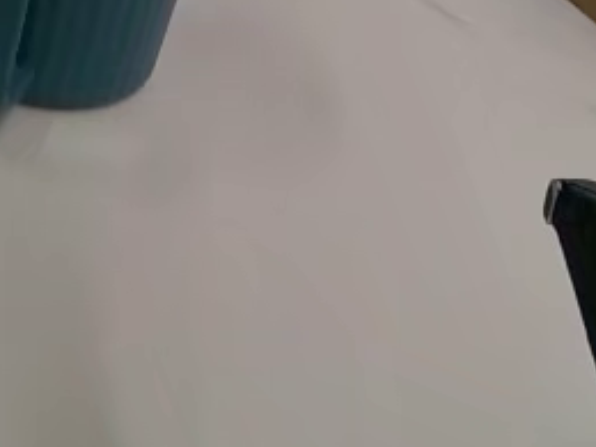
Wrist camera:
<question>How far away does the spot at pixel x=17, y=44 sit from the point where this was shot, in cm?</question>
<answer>20.5 centimetres.</answer>
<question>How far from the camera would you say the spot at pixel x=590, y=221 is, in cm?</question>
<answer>I'd say 9.9 centimetres.</answer>
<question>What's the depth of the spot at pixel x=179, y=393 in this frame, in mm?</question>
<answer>Looks like 184 millimetres.</answer>
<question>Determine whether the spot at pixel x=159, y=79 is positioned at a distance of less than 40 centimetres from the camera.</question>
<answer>yes</answer>
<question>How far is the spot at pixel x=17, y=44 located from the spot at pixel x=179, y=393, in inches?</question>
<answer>roughly 3.5 inches</answer>
